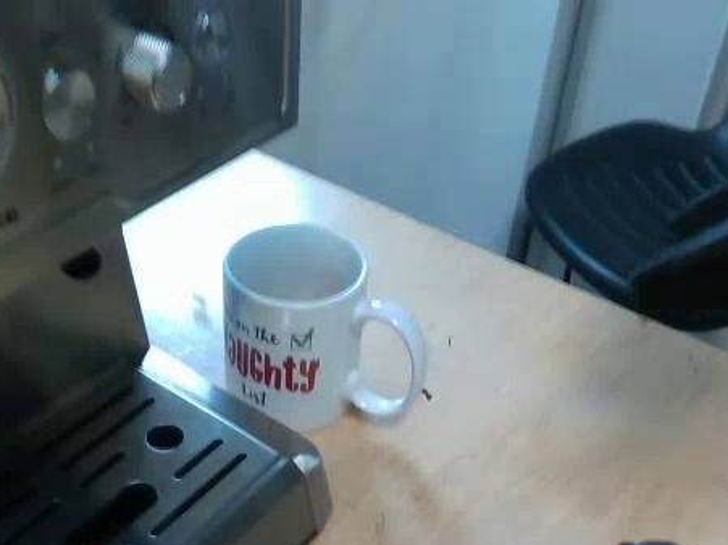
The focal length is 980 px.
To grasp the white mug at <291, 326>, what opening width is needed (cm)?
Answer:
Probably around 10.8 centimetres.
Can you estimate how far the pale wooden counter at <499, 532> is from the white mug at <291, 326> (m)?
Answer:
Around 0.157 metres.
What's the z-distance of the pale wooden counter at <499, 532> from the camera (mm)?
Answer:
The camera is 525 millimetres from the pale wooden counter at <499, 532>.
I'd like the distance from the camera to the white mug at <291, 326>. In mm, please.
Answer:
Estimated at 517 millimetres.
